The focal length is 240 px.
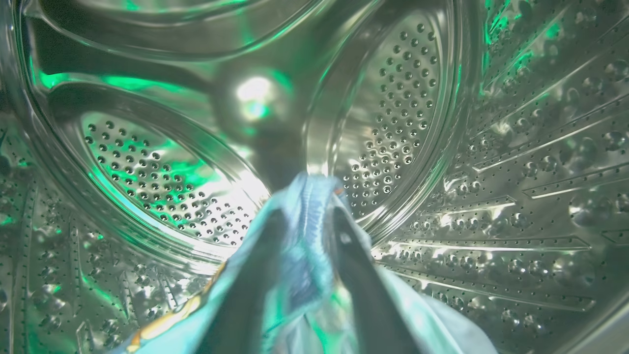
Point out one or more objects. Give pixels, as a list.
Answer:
- steel drum (392, 98)

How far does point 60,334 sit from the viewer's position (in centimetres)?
19.6
